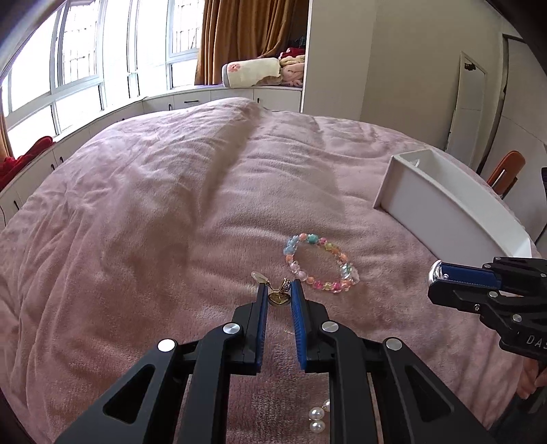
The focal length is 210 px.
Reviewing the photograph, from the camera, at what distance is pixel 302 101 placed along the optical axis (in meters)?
1.14

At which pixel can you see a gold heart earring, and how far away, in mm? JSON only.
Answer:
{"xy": [279, 298], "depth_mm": 125}

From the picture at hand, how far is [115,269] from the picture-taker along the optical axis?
160 millimetres

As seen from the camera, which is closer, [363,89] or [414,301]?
[414,301]

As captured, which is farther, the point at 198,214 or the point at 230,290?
the point at 198,214

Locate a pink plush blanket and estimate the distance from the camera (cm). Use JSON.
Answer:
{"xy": [136, 212], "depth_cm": 20.9}

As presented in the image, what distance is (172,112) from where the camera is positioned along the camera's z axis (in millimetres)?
648

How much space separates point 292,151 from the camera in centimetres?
39.4

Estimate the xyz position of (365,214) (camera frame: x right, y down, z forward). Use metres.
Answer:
(0.134, -0.031, 0.293)

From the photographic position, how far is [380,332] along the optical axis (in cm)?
17.1

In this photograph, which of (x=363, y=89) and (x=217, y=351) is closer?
(x=217, y=351)

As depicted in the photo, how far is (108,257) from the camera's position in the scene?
165 mm

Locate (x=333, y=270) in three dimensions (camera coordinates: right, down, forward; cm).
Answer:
(6.0, 3.6, 21.2)

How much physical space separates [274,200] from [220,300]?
0.15 meters

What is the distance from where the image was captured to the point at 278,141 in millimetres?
425

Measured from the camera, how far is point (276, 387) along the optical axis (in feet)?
0.42

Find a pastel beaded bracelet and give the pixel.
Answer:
(319, 263)

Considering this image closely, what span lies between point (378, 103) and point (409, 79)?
1.126 ft

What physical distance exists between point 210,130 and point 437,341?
1.699 feet

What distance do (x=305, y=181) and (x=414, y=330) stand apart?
0.26 meters
